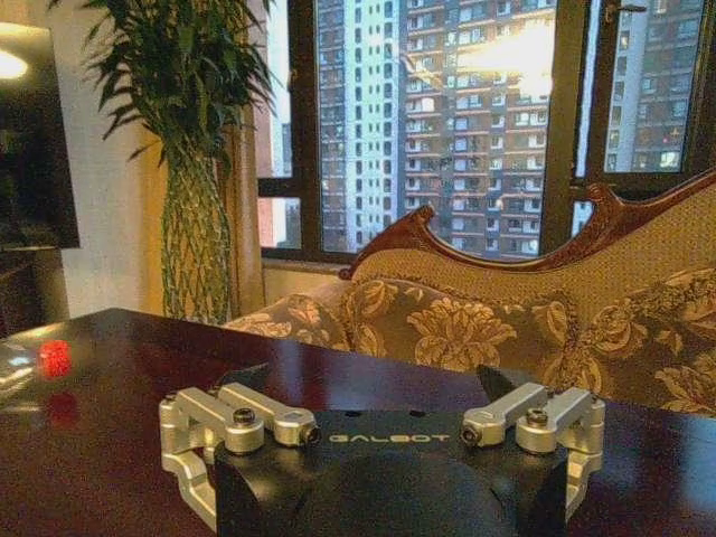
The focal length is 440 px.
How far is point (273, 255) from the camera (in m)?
2.44
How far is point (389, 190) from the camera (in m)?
2.12
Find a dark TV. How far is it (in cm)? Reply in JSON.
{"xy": [38, 218], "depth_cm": 168.5}
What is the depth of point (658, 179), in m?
1.63
